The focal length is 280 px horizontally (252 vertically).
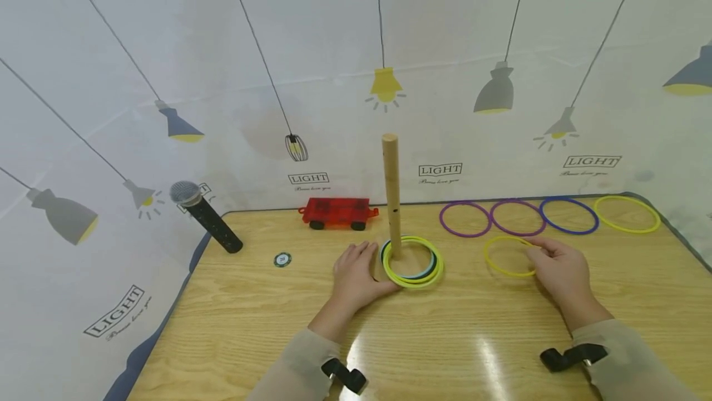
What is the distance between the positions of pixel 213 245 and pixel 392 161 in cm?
52.3

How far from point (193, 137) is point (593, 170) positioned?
81.5 cm

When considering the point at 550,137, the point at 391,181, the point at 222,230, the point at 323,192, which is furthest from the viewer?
the point at 323,192

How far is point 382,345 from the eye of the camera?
0.467m

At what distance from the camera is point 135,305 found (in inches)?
18.71

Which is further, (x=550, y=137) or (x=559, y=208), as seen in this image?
(x=559, y=208)

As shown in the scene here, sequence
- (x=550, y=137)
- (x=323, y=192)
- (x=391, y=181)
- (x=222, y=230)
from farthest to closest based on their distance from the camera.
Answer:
1. (x=323, y=192)
2. (x=222, y=230)
3. (x=550, y=137)
4. (x=391, y=181)

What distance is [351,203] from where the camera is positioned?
2.167 ft

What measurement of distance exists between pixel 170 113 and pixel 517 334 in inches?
29.27

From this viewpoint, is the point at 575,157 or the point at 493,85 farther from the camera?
the point at 575,157

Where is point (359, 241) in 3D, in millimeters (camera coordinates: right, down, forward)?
(9, 101, 621)

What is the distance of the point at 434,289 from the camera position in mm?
525

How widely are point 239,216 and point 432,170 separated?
50.5 cm

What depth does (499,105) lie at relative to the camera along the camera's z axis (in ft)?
1.599

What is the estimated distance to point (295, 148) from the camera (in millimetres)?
577

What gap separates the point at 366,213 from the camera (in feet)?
2.114

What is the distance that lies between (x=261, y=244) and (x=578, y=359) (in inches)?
23.99

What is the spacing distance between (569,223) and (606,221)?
0.231ft

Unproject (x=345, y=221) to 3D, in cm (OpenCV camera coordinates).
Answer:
(-2.3, 5.4, 64.3)

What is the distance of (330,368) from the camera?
0.406 meters

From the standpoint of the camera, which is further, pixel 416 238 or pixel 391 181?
pixel 416 238

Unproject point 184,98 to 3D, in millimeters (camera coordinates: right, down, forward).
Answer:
(-301, -201, 493)

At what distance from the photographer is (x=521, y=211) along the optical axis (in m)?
0.626
